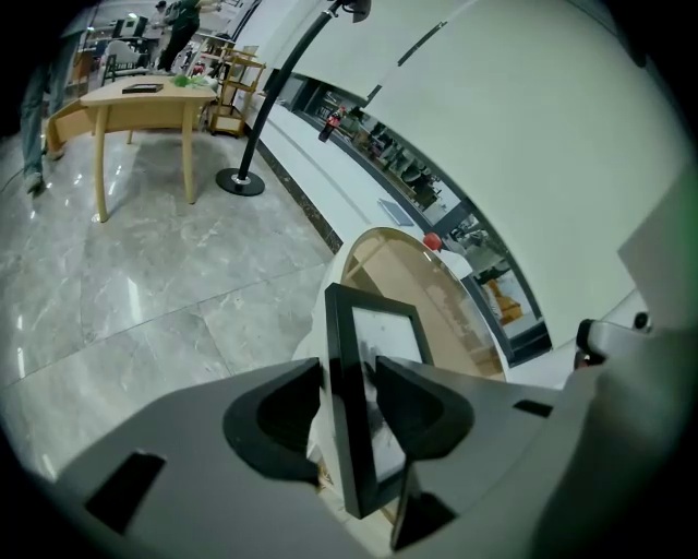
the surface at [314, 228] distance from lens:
0.97 m
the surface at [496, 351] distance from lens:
0.40 m
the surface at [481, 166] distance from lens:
0.53 m
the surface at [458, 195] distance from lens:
0.69 m
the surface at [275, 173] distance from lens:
1.07 m
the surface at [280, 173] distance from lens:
1.03 m
